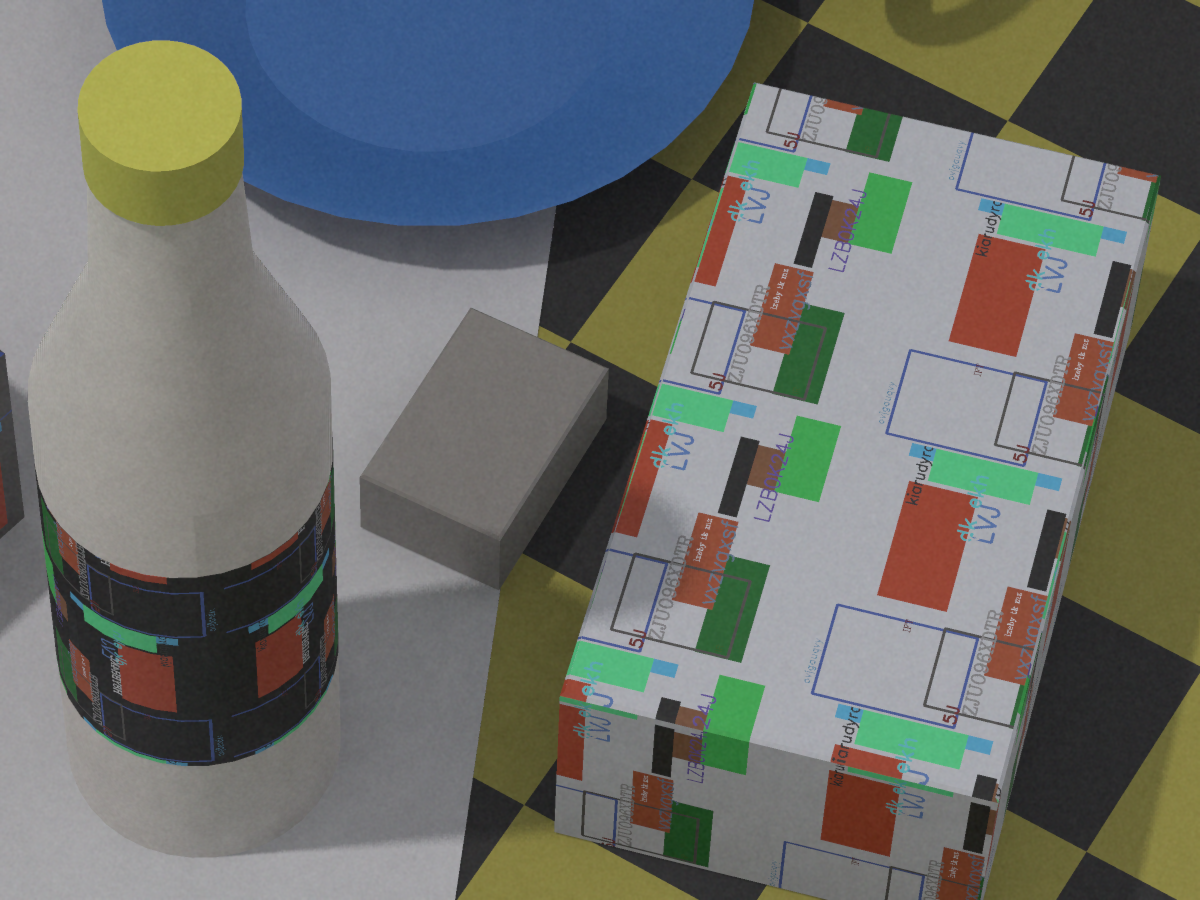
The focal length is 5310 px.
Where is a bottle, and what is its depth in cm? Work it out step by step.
Position in the image: (185, 482)
Endpoints: (34, 454), (332, 443)
Size in the image = √((332 - 34)² + (454 - 443)²) = 298 px
Physical size ≈ 5.9 cm
Distance = focal length · physical size / size in the image = 5310 · 5.9 / 298 = 105.1 cm
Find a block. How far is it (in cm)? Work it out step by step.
Position in the image: (483, 448)
Endpoints: (417, 552), (549, 342)
Size in the image = √((549 - 417)² + (552 - 342)²) = 248 px
Physical size ≈ 5.6 cm
Distance = focal length · physical size / size in the image = 5310 · 5.6 / 248 = 119.9 cm
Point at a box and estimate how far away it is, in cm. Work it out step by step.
Position in the image: (853, 506)
Endpoints: (750, 880), (945, 126)
Size in the image = √((945 - 750)² + (880 - 126)²) = 779 px
Physical size ≈ 17.6 cm
Distance = focal length · physical size / size in the image = 5310 · 17.6 / 779 = 120.0 cm
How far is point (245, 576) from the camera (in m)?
1.058
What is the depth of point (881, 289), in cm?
116.4
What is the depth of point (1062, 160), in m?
1.184
